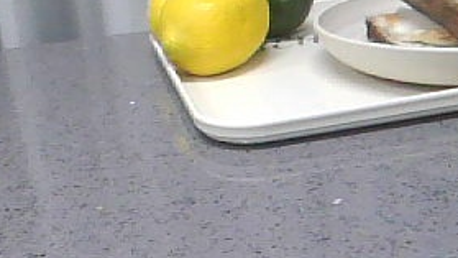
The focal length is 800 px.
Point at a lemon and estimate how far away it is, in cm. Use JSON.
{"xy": [217, 13], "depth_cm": 50.5}
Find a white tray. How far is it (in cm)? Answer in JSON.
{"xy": [293, 91], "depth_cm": 49.0}
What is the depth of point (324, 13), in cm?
53.7
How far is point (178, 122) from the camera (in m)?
0.465
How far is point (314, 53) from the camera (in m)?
0.557
